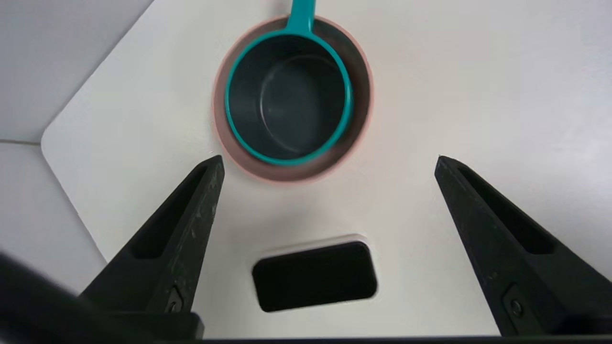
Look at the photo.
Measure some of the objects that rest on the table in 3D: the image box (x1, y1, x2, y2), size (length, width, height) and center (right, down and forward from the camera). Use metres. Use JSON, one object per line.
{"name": "pink bowl", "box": [212, 16, 373, 183], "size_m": [0.150, 0.147, 0.063], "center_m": [-0.009, -0.065, 0.311]}

